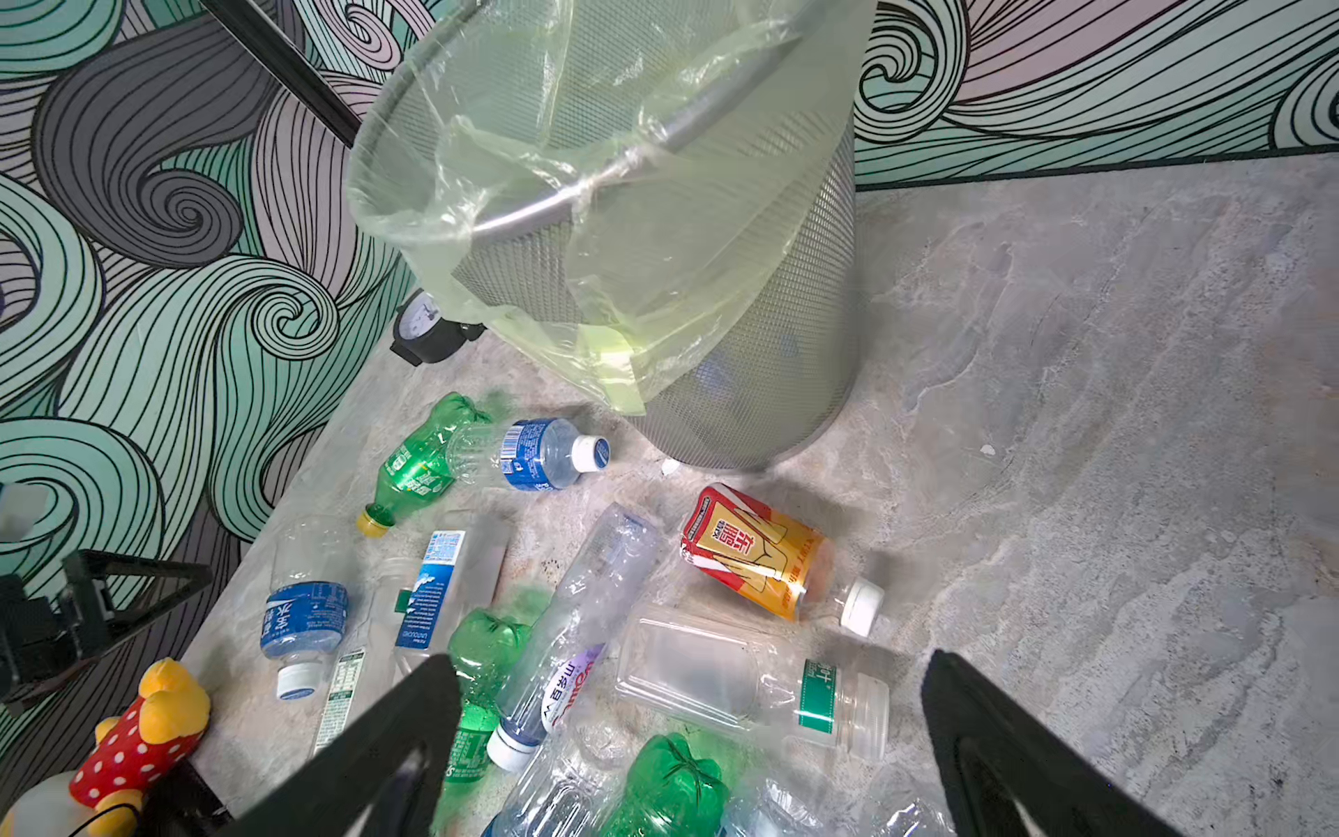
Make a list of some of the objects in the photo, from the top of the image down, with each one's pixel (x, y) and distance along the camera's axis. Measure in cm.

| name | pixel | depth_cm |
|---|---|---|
| translucent plastic bag | [607, 187] | 14.8 |
| metal mesh trash can | [782, 368] | 28.3 |
| clear plastic bottle | [541, 454] | 41.1 |
| green plastic bottle | [417, 473] | 48.0 |
| clear plastic bottle | [778, 563] | 29.8 |
| clear plastic bottle | [459, 572] | 40.5 |
| clear plastic bottle | [593, 600] | 34.6 |
| clear plastic bottle | [305, 613] | 44.8 |
| green plastic bottle | [483, 649] | 35.8 |
| clear plastic bottle | [364, 668] | 38.3 |
| clear plastic bottle | [759, 688] | 27.9 |
| clear plastic bottle | [579, 773] | 28.8 |
| green plastic bottle | [668, 792] | 27.1 |

